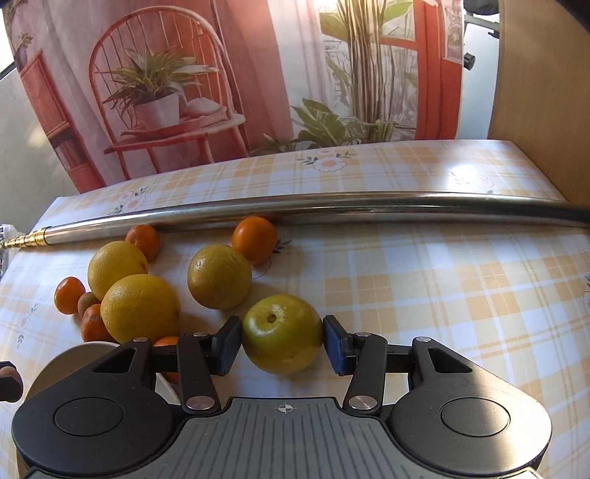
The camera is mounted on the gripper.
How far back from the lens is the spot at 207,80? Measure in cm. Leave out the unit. 51.5
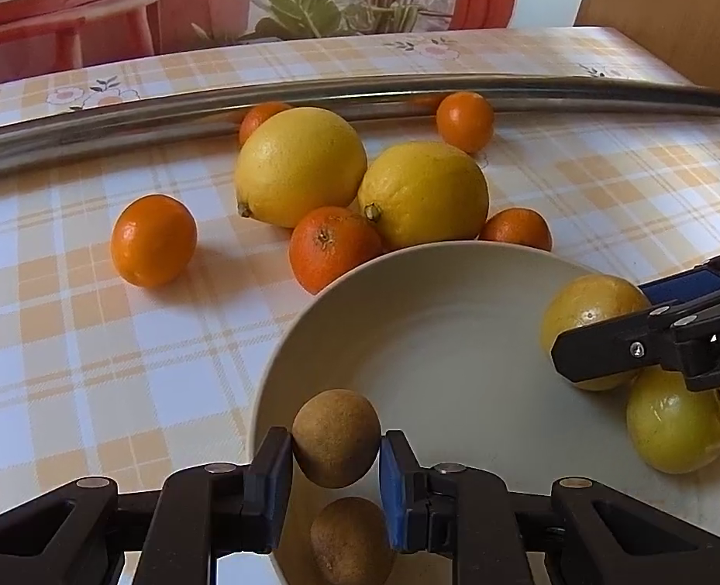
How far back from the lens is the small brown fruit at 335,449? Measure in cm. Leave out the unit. 14.3
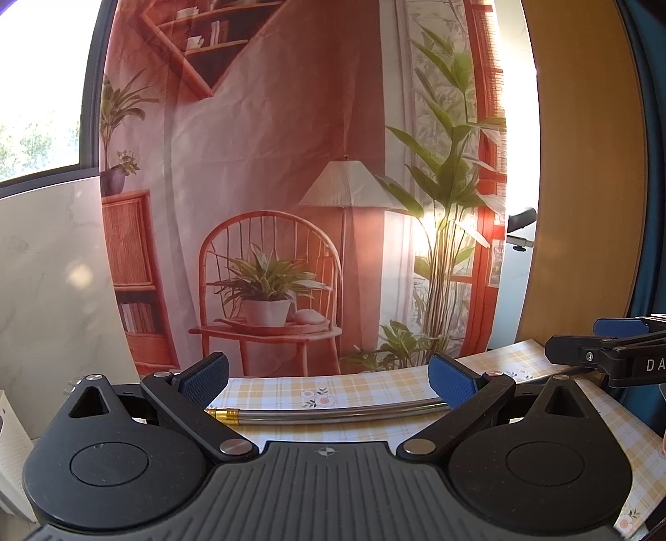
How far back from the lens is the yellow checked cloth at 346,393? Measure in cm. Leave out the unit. 58.2
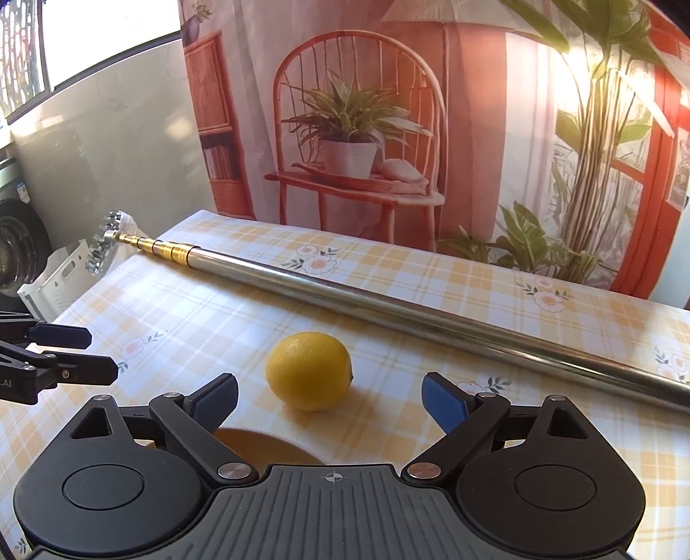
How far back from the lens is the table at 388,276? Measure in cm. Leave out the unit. 35.1
